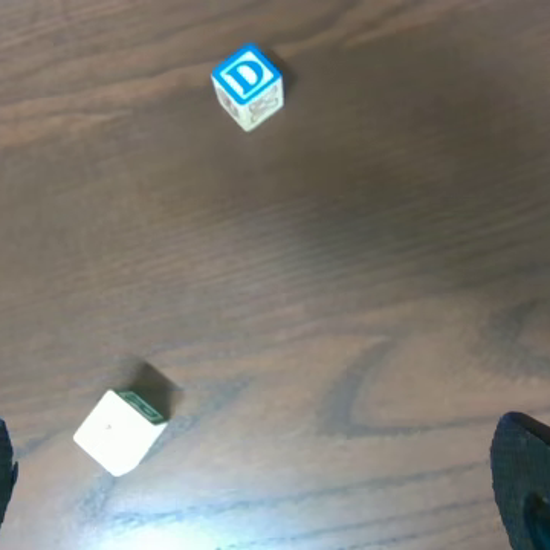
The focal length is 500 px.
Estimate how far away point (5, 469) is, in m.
0.10
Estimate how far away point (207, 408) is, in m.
0.27
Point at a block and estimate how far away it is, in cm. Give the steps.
Pixel: (246, 78)
Edge pixels: (228, 60), (271, 113)
Size in the image = sqrt((271 - 228)**2 + (113 - 60)**2) = 68 px
Physical size ~ 3.8 cm
Depth = focal length * physical size / size in the image = 500 * 3.8 / 68 = 27.9 cm
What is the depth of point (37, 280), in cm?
29.8
